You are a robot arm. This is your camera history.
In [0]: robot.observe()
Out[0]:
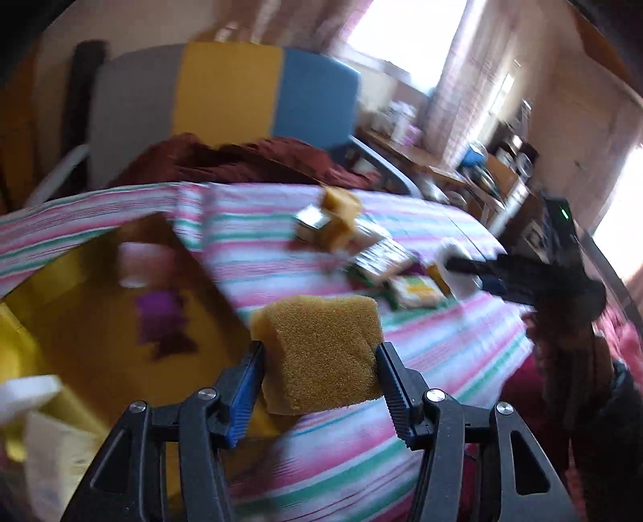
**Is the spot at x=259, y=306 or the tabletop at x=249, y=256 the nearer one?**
spot at x=259, y=306

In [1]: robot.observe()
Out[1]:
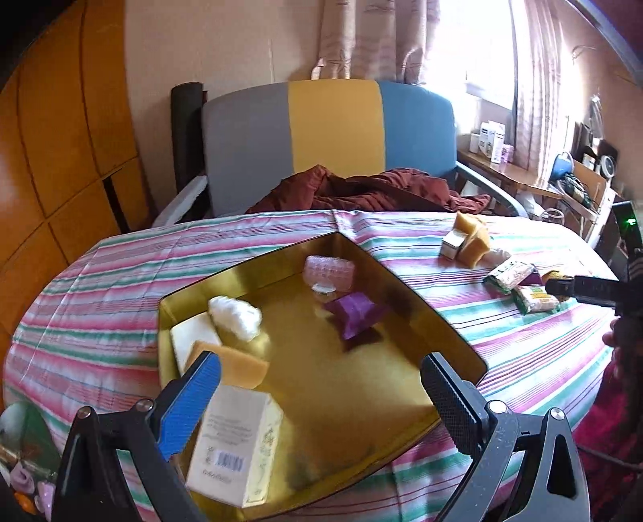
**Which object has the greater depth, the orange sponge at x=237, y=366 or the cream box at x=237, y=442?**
orange sponge

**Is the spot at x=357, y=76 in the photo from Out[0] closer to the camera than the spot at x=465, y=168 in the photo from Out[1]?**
Yes

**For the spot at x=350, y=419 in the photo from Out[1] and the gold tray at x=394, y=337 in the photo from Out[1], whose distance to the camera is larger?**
gold tray at x=394, y=337 in the photo from Out[1]

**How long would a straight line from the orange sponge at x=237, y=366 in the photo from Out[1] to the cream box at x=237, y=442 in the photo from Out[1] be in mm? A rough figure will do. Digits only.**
70

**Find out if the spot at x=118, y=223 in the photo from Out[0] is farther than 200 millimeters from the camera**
Yes

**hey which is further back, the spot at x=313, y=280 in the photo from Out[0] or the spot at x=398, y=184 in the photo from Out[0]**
spot at x=398, y=184 in the photo from Out[0]

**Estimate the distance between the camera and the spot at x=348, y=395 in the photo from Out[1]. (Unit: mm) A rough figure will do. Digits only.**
232

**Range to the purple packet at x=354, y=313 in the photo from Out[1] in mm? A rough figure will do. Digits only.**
270

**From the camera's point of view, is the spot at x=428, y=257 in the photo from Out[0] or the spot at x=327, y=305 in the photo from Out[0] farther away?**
spot at x=428, y=257 in the photo from Out[0]

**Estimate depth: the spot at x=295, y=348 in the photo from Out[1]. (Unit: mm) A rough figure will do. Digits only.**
277

